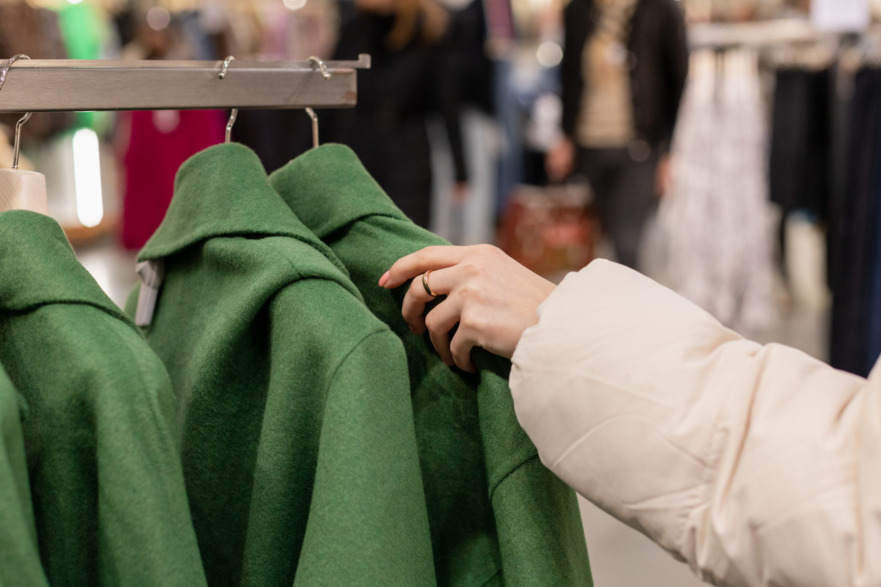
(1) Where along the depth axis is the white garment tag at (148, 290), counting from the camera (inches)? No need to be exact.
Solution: 48 in
